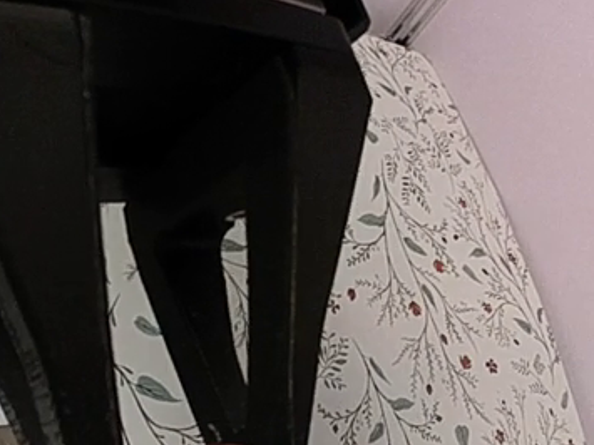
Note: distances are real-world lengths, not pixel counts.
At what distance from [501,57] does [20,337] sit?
79.7cm

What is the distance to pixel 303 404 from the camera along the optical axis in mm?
90

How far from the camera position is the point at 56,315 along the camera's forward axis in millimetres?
63

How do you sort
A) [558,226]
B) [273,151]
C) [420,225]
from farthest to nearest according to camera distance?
[558,226] → [420,225] → [273,151]

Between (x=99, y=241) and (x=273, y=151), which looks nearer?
(x=99, y=241)

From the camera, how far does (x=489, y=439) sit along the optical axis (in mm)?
489

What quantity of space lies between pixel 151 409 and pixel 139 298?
8.1 cm

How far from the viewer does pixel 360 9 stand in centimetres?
11.7

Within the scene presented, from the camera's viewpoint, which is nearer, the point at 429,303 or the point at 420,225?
the point at 429,303

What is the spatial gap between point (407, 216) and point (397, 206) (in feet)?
0.050

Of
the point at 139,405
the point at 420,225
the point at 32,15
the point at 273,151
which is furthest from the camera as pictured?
the point at 420,225

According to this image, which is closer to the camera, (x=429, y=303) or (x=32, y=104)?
(x=32, y=104)

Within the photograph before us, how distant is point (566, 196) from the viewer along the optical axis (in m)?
0.657

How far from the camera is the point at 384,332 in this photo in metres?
0.495

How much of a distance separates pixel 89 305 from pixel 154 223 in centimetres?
5.7

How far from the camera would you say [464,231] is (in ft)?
2.126

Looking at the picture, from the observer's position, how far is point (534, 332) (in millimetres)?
619

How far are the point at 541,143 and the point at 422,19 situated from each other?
306mm

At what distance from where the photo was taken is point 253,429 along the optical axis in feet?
0.309

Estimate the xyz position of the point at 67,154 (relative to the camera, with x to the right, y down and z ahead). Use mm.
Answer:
(-27, -8, 64)

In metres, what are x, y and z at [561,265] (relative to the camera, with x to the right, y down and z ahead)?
(0.326, 0.048, 0.652)

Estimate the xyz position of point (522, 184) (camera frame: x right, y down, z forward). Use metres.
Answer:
(0.298, -0.051, 0.714)

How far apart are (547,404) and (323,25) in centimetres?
58.6
